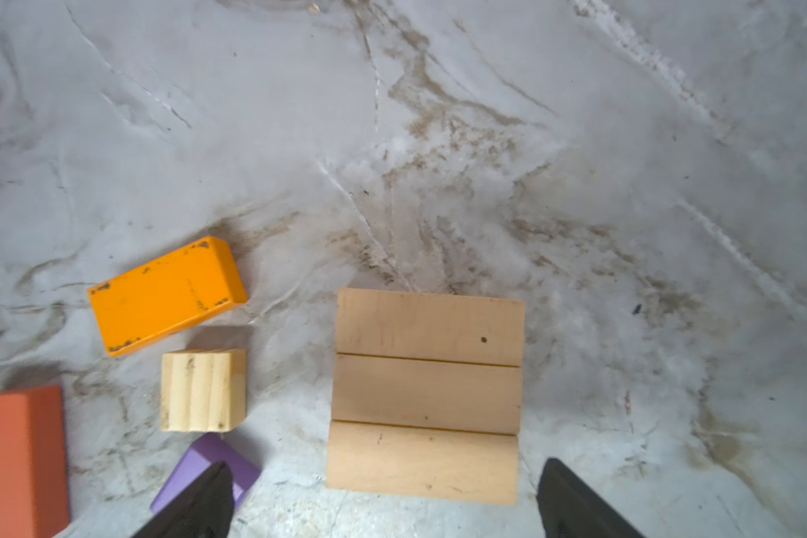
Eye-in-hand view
Prompt: which side of the image does the tan cube located at (203, 390) need to move toward to line up with the gripper?
Response: right

Prompt: Must the yellow-orange block located at (167, 295) go left or right to be in the horizontal centre of the picture?
Response: right

Prompt: In the image, should the tan cube located at (203, 390) move up or down to reach the yellow-orange block located at (167, 295)?
Response: up

Prompt: Would the gripper's fingertips stop short of the yellow-orange block located at (167, 295) on a forward move of 10 centimetres?
Response: no

